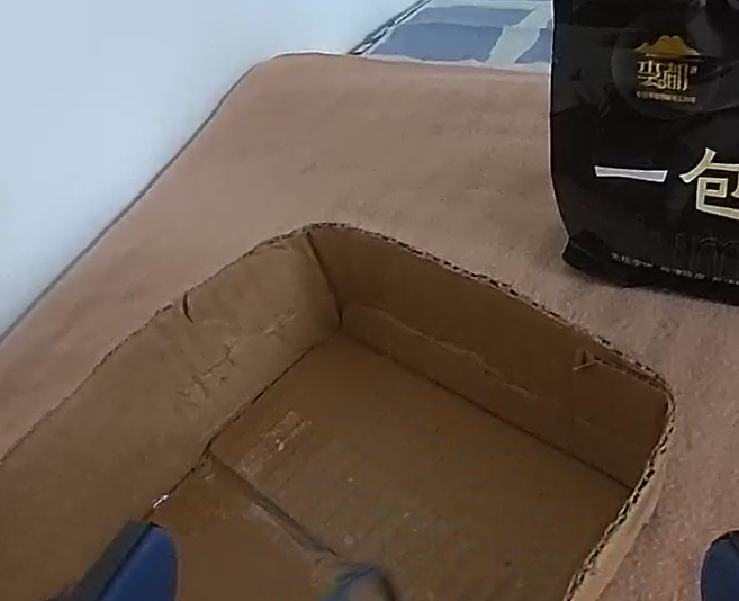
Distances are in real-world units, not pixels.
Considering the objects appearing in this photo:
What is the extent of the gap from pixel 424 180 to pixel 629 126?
6.00 inches

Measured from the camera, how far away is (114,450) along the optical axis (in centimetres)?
24.7

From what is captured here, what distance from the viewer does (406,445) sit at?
0.836ft

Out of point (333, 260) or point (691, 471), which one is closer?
point (691, 471)

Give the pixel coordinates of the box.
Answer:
[641, 453]

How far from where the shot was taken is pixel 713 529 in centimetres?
20.4

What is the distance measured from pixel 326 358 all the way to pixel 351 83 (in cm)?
26.1

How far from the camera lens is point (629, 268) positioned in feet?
0.963

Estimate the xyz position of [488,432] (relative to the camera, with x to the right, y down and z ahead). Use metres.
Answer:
(0.044, 0.049, 0.250)

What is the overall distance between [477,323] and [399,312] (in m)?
0.043

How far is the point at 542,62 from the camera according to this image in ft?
1.633

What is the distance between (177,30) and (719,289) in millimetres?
392

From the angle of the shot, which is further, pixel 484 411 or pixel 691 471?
pixel 484 411

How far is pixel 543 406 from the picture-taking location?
231 mm

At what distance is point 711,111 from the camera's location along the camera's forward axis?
240 millimetres

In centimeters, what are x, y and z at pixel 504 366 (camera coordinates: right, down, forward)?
(4.7, 2.3, 23.7)

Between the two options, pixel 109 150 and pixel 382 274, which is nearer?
pixel 382 274

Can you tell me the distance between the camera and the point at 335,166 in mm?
425
